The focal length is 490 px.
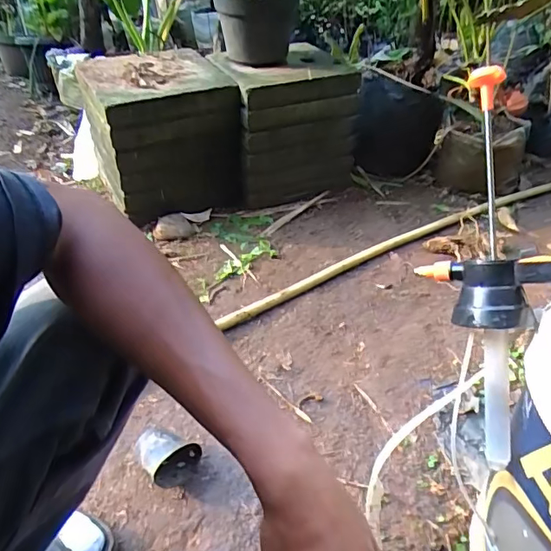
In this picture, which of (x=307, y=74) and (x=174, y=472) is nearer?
(x=174, y=472)

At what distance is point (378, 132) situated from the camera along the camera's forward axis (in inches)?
54.27

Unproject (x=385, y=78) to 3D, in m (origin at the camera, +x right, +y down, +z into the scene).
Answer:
(0.304, -0.548, 1.354)

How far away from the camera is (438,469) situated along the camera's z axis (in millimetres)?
715

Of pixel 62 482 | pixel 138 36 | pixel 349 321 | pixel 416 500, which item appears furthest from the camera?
pixel 138 36

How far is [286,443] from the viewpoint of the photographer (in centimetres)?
33.5

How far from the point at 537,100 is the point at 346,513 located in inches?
70.09

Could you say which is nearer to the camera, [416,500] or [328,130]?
[416,500]

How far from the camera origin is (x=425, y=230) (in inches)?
49.34

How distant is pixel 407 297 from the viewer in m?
1.048

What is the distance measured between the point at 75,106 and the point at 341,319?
1.831 metres

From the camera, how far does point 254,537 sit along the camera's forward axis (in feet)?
2.107

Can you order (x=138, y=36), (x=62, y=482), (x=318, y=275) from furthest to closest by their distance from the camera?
(x=138, y=36), (x=318, y=275), (x=62, y=482)

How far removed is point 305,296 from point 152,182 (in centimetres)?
47.1

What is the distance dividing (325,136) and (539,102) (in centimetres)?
93.2

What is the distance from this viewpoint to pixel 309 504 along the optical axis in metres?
0.323

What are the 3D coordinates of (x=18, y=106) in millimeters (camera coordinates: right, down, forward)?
(-1326, -874, 2515)

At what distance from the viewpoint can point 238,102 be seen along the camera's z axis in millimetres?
1134

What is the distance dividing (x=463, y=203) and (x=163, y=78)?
0.854 m

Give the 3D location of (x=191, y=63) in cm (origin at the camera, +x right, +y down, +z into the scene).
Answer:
(-20.6, -51.6, 118.6)

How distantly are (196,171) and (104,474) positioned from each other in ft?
2.471

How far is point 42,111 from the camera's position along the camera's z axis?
241.8 cm
